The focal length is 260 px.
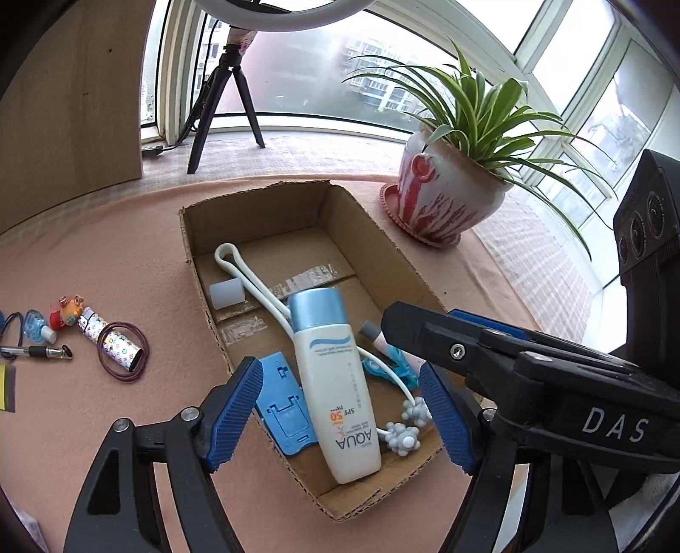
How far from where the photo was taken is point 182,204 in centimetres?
26.6

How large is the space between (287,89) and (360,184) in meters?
0.268

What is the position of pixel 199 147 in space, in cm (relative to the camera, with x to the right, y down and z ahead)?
(-20.0, -20.2, 29.1)

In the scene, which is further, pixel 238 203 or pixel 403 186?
pixel 403 186

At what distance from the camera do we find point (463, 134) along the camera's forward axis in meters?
0.241

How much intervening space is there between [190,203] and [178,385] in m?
0.216

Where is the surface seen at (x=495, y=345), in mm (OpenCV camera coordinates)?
(44, 16, 65)

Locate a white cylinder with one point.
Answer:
(226, 294)

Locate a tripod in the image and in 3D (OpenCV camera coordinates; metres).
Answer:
[212,101], at (-0.176, -0.257, 0.256)

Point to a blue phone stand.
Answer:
(284, 408)

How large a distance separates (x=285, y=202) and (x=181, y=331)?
0.531 feet

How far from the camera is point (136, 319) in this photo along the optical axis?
0.181 meters

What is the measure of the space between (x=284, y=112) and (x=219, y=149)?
0.181 meters

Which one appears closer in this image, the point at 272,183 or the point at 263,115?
the point at 272,183

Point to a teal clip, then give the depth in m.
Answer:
[405, 369], 0.215 m

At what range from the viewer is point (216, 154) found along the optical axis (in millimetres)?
349

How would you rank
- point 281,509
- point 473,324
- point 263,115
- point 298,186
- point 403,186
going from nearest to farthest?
point 473,324
point 281,509
point 298,186
point 403,186
point 263,115

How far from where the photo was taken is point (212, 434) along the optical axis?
0.065 metres

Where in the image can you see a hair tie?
(116, 349)

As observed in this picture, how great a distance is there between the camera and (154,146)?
0.291 m

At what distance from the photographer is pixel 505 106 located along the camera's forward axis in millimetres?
171

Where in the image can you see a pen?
[38,350]

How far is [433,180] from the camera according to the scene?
0.925 ft
